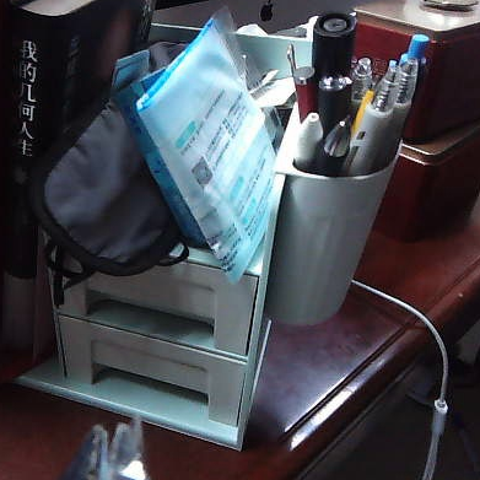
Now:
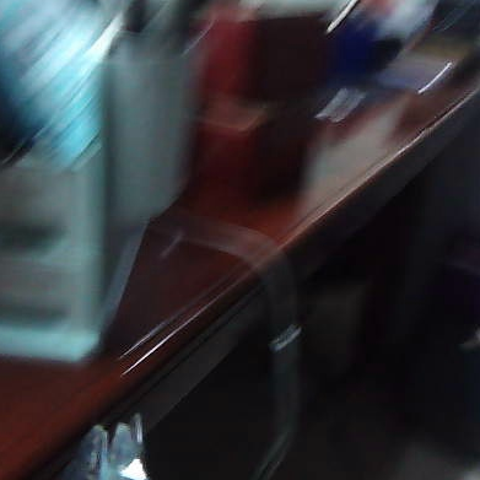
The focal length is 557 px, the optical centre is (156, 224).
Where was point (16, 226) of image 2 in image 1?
[172, 315]
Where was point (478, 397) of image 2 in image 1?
out of view
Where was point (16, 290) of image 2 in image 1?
[165, 369]
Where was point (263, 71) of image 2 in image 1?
[445, 90]
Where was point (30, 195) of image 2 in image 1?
[190, 290]
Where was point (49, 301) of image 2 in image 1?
[199, 385]
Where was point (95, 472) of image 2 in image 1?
on the gripper
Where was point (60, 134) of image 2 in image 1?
[233, 240]
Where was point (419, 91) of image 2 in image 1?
out of view
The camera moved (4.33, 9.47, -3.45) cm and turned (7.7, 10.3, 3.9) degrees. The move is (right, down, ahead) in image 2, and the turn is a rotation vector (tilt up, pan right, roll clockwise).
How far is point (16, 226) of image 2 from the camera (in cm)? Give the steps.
Same point in image 1: (172, 315)
Lens distortion: small
Corrected for the turn = (172, 315) rotated by (-7.7, -10.3, -3.9) degrees = (79, 398)
Shift in y = 398 - 226 = 172 px
Pixels from centre = 398 - 224 = 174 px
Depth = (focal length × move down - pixels from centre × move ahead) / shift = (557 × 9.47 - 174 × (-3.45)) / 172 = (5274.79 - (-600.3)) / 172 = 5875.09 / 172 = 34.2 cm
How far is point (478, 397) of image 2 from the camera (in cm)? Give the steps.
Same point in image 1: out of view, so can't triangulate
Depth ≈ 115.8 cm
